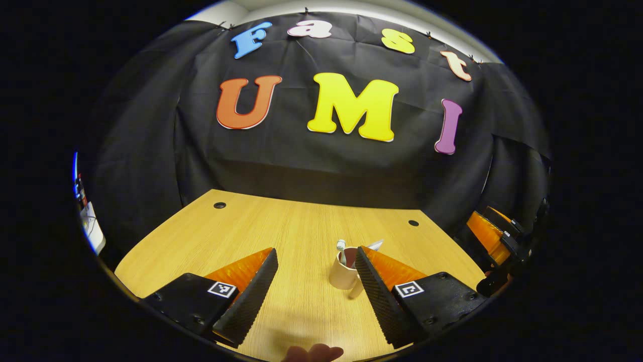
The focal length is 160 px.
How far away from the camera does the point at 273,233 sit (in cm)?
44.2

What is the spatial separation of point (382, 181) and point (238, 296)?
67.0 centimetres

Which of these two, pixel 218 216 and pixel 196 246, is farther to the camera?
pixel 218 216

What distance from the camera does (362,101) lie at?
1.727 feet

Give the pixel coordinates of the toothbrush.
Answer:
[340,245]

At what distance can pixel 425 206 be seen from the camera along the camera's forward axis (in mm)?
695

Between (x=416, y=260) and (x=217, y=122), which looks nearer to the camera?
(x=416, y=260)

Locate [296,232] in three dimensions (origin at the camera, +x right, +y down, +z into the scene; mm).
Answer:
(-72, 166, 467)

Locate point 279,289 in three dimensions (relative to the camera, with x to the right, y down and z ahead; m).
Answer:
(-0.083, 0.243, 0.256)

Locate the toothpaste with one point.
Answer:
[374, 245]

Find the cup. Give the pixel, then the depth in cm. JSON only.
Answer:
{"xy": [343, 274], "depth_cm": 25.2}

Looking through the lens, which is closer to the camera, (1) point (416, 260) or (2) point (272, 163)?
(1) point (416, 260)

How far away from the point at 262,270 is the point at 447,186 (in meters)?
0.884

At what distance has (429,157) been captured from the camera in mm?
595

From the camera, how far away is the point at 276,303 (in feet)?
0.717

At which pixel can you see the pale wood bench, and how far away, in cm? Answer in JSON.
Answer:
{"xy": [241, 226], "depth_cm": 44.3}

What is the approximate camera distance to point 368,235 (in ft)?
1.607

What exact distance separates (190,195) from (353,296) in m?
0.837

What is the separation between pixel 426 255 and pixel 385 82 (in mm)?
737

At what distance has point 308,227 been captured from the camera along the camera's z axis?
50.3 centimetres

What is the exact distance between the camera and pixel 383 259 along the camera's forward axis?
0.374ft
